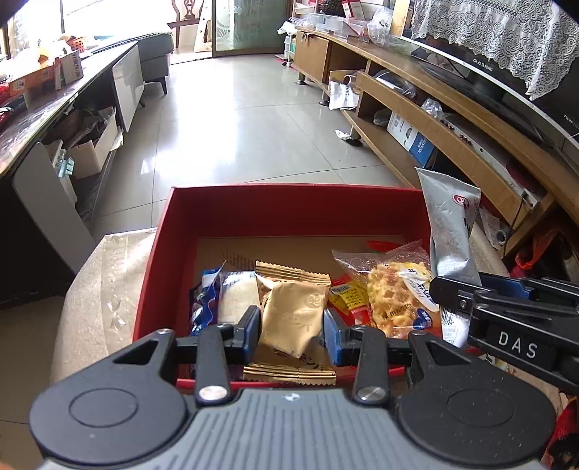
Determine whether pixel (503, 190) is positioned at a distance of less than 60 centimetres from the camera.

yes

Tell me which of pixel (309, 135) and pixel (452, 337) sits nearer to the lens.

pixel (452, 337)

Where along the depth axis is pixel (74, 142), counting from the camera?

about 51.0 centimetres

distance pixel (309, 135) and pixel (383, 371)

about 104.1 centimetres

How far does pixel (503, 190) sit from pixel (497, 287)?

about 39.0 centimetres

